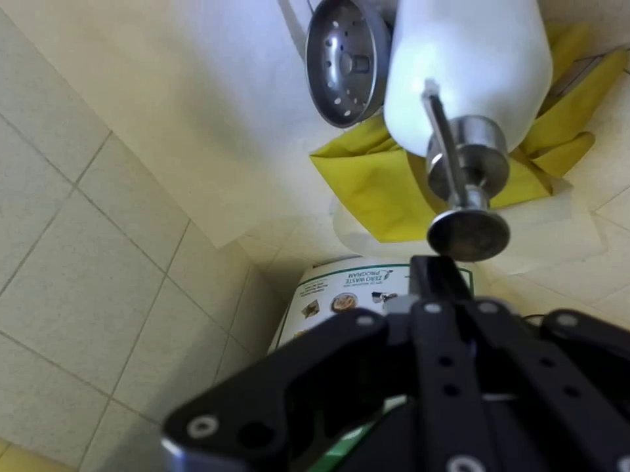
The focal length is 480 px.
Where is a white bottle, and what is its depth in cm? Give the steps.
Pixel: (468, 43)
Edges: (388, 78), (550, 78)
Size in pixels = 550 - 388 = 162 px
Physical size ~ 6.9 cm
Distance from the camera = focal length * physical size / size in pixels = 480 * 6.9 / 162 = 20.4 cm
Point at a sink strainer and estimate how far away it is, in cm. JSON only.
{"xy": [349, 38], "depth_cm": 31.3}
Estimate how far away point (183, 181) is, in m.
0.428
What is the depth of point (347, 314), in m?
0.121
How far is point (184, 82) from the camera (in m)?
0.360
